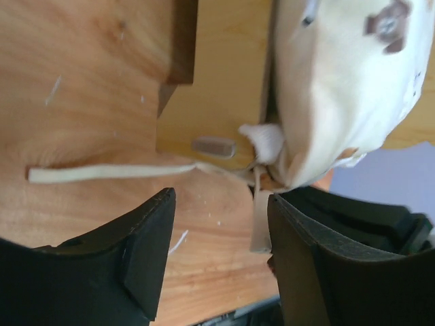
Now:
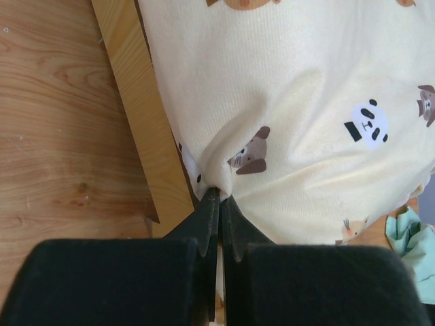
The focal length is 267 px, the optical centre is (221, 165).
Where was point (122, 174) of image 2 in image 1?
[156, 34]
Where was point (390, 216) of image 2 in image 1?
hidden
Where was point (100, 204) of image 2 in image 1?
[130, 50]
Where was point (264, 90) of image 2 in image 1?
out of view
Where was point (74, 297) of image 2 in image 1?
on the gripper
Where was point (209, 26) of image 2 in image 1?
out of view
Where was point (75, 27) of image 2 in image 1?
out of view
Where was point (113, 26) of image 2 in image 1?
out of view
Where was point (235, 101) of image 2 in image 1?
out of view
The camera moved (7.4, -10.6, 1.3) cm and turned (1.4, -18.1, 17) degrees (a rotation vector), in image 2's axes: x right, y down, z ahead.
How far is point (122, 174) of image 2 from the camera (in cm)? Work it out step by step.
In image 1: (156, 34)
Lens distortion: small
Corrected for the turn = (156, 34) rotated by (-1.4, 18.1, -17) degrees = (208, 59)
Shift in y = 59 - 174 = -115 px
Pixels from centre = 59 - 165 = -106 px
Depth = (focal length × move down - pixels from centre × move ahead) / shift = (267 × (-10.6) - (-106) × 1.3) / (-115) = (-2830.2 - (-137.8)) / (-115) = -2692.4 / (-115) = 23.4 cm
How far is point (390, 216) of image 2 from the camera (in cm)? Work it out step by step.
In image 1: hidden, so can't triangulate
Estimated depth ≈ 51.7 cm
